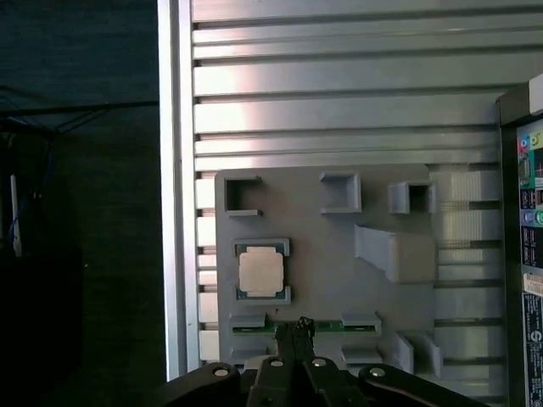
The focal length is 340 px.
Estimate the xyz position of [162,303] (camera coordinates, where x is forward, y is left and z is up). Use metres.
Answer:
(1.184, 0.381, -0.336)

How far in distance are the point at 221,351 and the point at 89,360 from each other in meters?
1.12

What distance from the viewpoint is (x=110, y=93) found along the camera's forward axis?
123.1 centimetres

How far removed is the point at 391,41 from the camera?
344mm

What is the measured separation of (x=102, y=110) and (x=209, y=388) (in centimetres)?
122.5

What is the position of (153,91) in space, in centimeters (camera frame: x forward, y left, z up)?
(121.9, 42.7, 42.3)

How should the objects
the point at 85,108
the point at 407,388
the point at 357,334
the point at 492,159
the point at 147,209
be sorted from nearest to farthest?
the point at 407,388
the point at 357,334
the point at 492,159
the point at 85,108
the point at 147,209

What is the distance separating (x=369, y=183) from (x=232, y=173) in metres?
0.14

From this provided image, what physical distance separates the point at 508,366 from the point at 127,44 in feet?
4.60

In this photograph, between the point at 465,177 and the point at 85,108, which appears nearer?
the point at 465,177

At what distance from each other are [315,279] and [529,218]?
0.21 metres

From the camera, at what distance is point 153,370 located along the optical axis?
118.2 cm

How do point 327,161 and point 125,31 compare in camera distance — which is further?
point 125,31

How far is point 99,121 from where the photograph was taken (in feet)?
4.00

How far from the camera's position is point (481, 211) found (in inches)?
13.37

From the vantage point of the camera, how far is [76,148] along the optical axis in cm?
122.3

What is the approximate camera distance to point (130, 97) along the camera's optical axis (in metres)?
1.23

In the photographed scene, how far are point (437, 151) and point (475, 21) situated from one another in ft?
0.45

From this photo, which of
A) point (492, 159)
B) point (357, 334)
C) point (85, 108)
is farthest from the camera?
point (85, 108)

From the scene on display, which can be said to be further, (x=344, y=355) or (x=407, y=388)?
(x=344, y=355)

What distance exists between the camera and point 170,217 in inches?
14.00

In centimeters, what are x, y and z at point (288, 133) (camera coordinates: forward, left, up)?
(35.1, -1.8, 7.8)

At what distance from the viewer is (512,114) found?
12.07 inches
